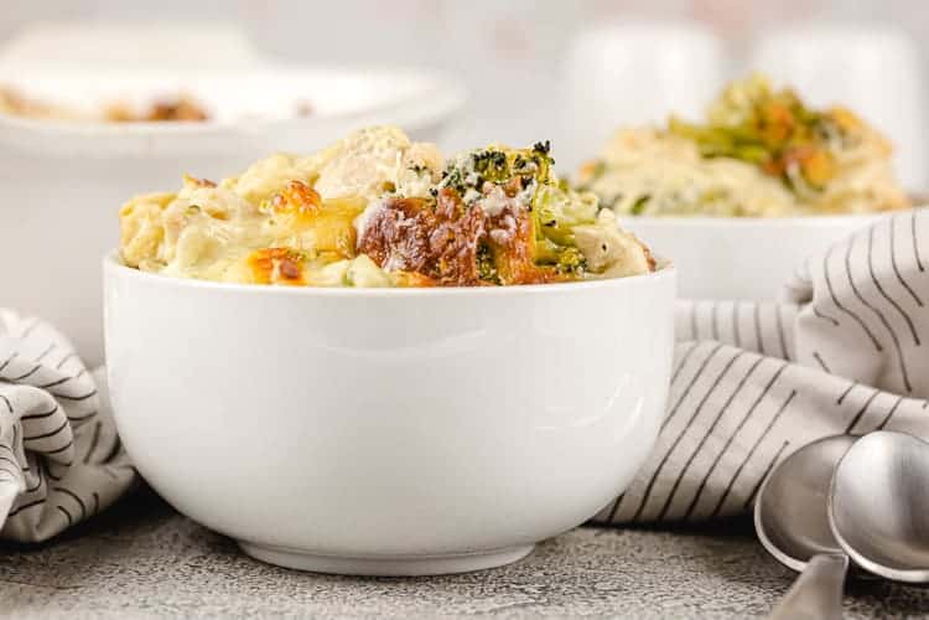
Query: What's the biggest dimension of the bowl rim near (271, 289)?
(A) 29.7 cm
(B) 124.5 cm
(C) 14.5 cm
(D) 60.8 cm
Result: (C)
Query: how long is the thing, the keto chicken broccoli casserole near (384, 221)
(A) 7.0 cm
(B) 13.3 cm
(C) 3.7 cm
Result: (B)
Query: How far off is the white ceramic bowl near (387, 411) from whoever took this picture?
(A) 37.8 cm
(B) 53.4 cm
(C) 75.4 cm
(D) 106.5 cm
Result: (B)
Query: The length of the white ceramic bowl near (387, 411) is what?
(A) 7.1 cm
(B) 13.6 cm
(C) 3.7 cm
(D) 1.9 cm
Result: (B)
Query: At what distance from the camera does the second white bowl near (741, 249) appear?
(A) 301.5 cm
(B) 189.4 cm
(C) 118.9 cm
(D) 74.7 cm
Result: (D)
